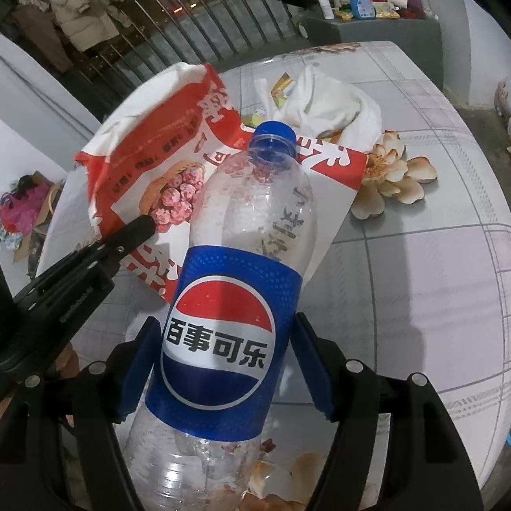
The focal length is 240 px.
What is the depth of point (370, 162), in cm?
15.0
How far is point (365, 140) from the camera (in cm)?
14.2
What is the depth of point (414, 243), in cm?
11.6
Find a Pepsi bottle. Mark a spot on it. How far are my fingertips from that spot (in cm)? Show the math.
Where the fingertips would meet: at (225, 326), depth ≈ 12.9 cm
Pepsi bottle: at (240, 265), depth ≈ 9.8 cm
Forward = object depth - fingertip depth = 9.8 - 12.9 = -3.1 cm
Right of the fingertips ≈ 0.6 cm
Down from the fingertips ≈ -3.4 cm
Total distance = √(forward² + right² + down²) = √((-3.1)² + 0.6² + (-3.4)²) = 4.6 cm
